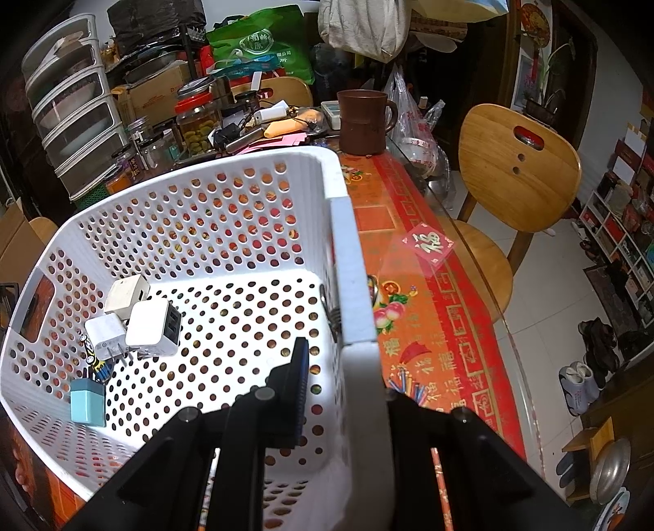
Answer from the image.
Find the distance between point column 359, row 99 and the camera.
=> 330 mm
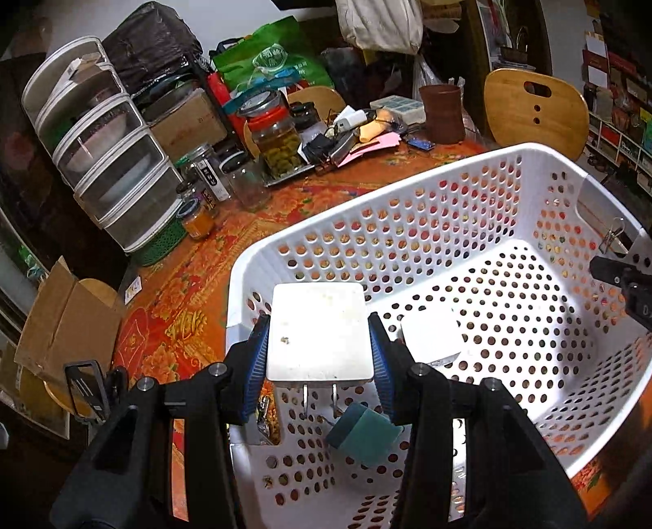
Find the distance between point column 135, row 306 and the camera.
=> 430 mm
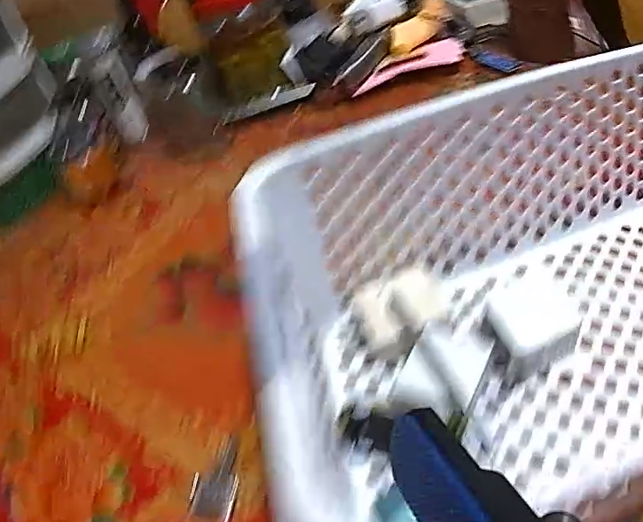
Find the distance between point column 490, row 246 and the camera.
=> 341 mm
